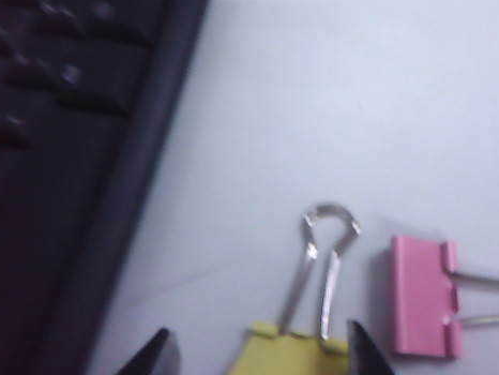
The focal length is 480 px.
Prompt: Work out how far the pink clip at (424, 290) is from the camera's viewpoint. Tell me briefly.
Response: Depth: 11 cm.

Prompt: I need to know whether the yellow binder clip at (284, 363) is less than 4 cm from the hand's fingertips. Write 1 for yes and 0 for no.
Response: 1

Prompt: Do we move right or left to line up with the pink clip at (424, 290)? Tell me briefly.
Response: Right, that's it.

